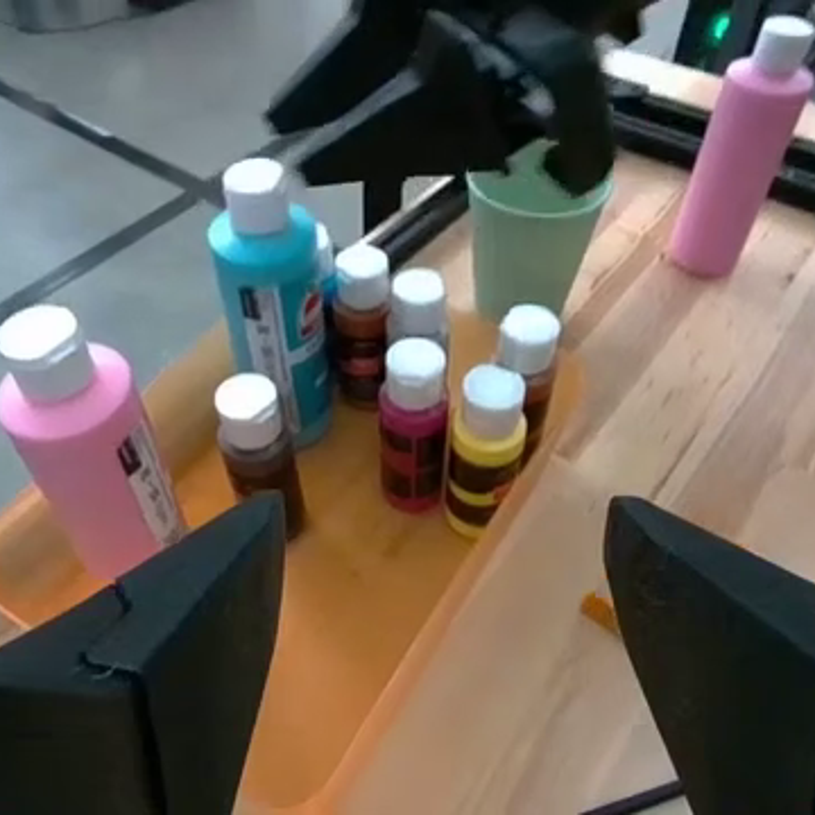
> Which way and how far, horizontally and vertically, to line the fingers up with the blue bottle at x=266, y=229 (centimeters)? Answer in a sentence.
Lining up the fingers on the blue bottle at x=266, y=229 means moving them 6.2 cm left and 2.2 cm up.
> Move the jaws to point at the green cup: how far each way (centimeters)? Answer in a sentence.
To face the green cup head-on, the hand should translate 7.2 cm right and 1.7 cm up.
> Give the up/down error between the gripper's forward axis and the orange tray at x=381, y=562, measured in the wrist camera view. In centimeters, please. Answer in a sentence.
Measured in the wrist cam image, the orange tray's vertical distance from the end effector's aim line is 14.3 cm down.
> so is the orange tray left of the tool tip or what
Yes.
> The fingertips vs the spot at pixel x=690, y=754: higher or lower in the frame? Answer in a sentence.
In the frame, the fingertips appear higher than the spot at pixel x=690, y=754.
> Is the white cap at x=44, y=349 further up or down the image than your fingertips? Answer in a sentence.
In the image, the white cap at x=44, y=349 appears further up.
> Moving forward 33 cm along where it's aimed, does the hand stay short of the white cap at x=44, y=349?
No.
